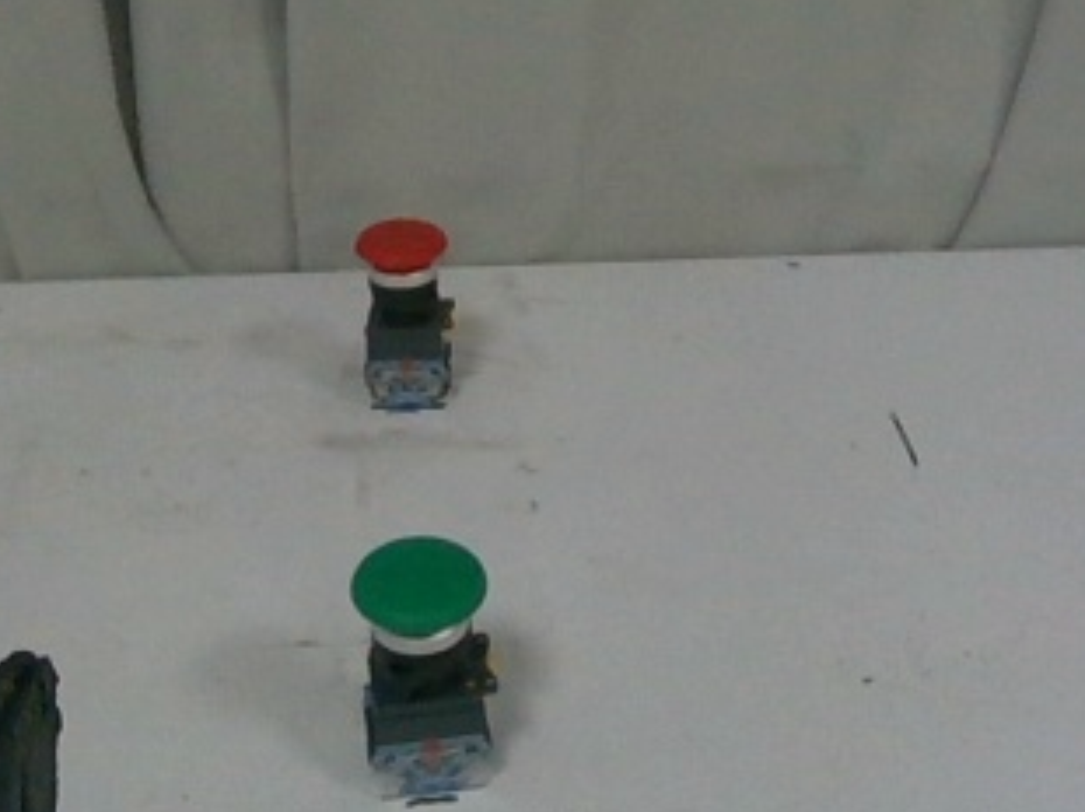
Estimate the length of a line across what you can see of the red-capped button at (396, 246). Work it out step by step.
Physical span ≈ 3.7 cm
Endpoints: (355, 246), (446, 246)
Apparent span = 446 - 355 = 91 px
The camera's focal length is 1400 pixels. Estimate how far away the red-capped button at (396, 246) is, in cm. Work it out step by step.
Depth = focal length * physical span / apparent span = 1400 * 3.7 / 91 = 56.9 cm
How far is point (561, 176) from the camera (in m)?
0.675
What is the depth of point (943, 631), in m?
0.478
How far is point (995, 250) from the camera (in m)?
0.711
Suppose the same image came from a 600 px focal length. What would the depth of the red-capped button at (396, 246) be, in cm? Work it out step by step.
Depth = focal length * physical span / apparent span = 600 * 3.7 / 91 = 24.4 cm
